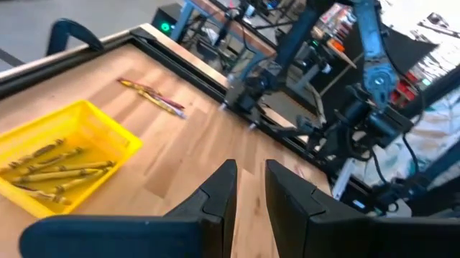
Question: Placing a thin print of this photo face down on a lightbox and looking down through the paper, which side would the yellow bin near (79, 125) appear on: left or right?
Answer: right

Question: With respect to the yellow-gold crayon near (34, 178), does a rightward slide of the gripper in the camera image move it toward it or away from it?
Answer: away from it

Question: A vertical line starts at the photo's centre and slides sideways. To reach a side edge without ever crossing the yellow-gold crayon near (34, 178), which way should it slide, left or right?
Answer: right

